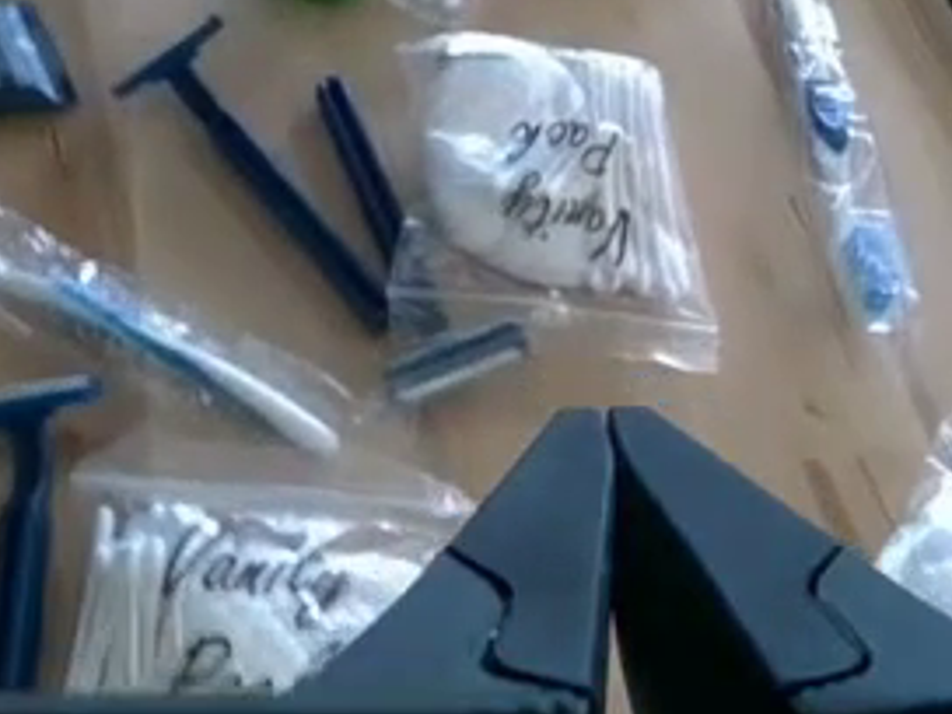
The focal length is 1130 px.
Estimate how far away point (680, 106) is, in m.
0.397
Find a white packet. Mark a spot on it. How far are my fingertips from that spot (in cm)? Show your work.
Where the fingertips would meet: pixel (624, 441), depth ≈ 10.9 cm
White packet: pixel (547, 239), depth ≈ 33.0 cm
Ahead = object depth - fingertip depth = 33.0 - 10.9 = 22.1 cm
Right of the fingertips ≈ -0.1 cm
Down from the fingertips ≈ -2.1 cm
Distance = sqrt(ahead^2 + right^2 + down^2) = sqrt(22.1^2 + (-0.1)^2 + (-2.1)^2) = 22.2 cm
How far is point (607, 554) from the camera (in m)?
0.078
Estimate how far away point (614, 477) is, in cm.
8.8
